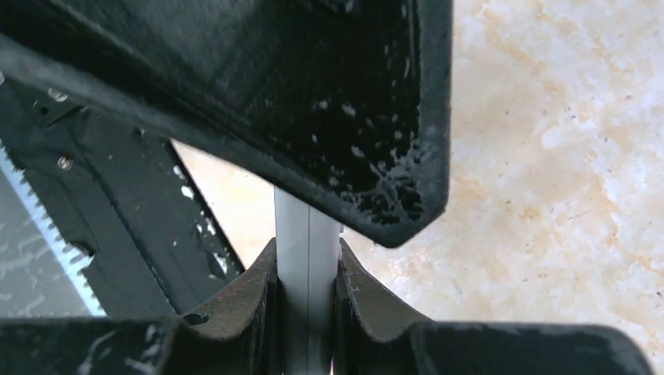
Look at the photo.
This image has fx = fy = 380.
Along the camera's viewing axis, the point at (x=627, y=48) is 26.4 cm out.
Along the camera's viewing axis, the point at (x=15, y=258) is 29.5 cm out.
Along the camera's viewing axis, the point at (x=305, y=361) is 11.1 cm out.
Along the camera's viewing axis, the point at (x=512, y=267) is 28.4 cm out.
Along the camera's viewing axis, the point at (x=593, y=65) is 26.7 cm out.
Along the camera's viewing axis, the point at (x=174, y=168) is 28.8 cm out.
